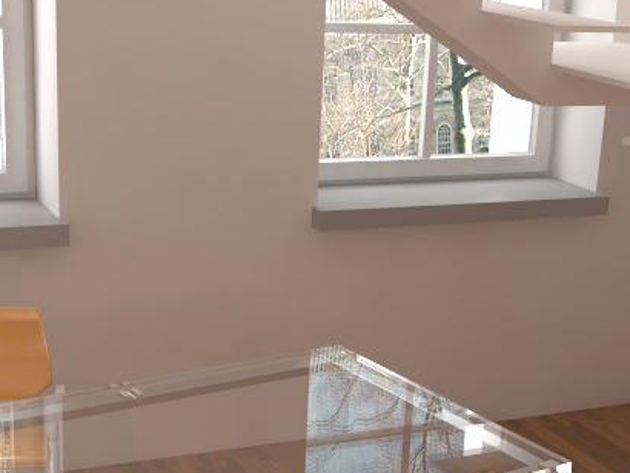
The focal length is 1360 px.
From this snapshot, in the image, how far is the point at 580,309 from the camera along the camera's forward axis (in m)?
5.91

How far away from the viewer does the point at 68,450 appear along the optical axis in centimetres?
351

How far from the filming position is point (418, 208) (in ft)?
17.6

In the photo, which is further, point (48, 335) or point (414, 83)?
point (414, 83)

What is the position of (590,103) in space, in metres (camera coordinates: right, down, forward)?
(0.98, -0.47, 4.86)

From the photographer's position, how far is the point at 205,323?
5192 mm

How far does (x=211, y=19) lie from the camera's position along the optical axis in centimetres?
492

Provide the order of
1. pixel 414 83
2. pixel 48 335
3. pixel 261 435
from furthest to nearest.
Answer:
pixel 414 83 > pixel 48 335 > pixel 261 435

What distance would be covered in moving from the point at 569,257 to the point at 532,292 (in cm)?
22

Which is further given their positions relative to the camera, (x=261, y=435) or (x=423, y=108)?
(x=423, y=108)

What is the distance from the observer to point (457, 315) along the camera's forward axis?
223 inches

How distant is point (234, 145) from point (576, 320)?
1.81m

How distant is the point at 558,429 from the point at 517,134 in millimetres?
1413

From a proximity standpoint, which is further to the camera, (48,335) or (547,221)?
(547,221)

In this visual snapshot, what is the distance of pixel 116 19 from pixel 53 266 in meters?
0.89

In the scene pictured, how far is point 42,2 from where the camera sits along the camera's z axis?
4865 mm

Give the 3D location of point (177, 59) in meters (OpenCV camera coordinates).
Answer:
(-0.48, -0.62, 4.91)

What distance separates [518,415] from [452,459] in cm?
243

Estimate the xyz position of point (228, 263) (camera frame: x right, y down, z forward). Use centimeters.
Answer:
(-33, 10, 517)

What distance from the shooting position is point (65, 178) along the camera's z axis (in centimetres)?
484

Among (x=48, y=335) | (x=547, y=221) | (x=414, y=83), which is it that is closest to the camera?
(x=48, y=335)

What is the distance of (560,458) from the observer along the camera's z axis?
3589mm

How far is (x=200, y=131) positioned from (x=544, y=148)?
176 centimetres
